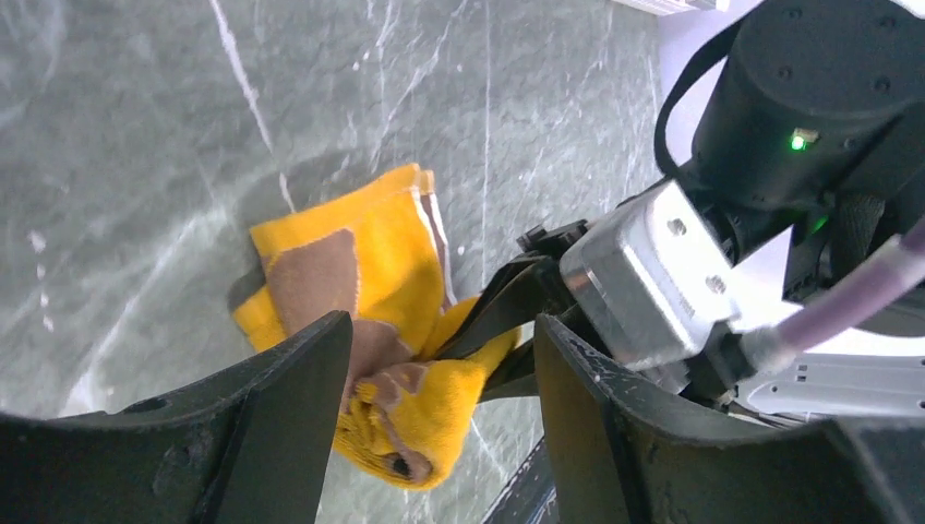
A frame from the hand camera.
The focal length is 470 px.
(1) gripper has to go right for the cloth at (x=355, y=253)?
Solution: No.
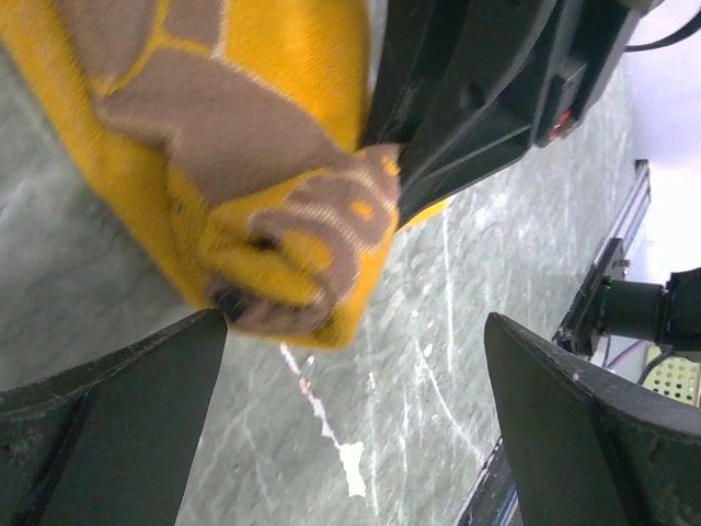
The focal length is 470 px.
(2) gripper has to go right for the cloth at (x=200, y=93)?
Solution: No.
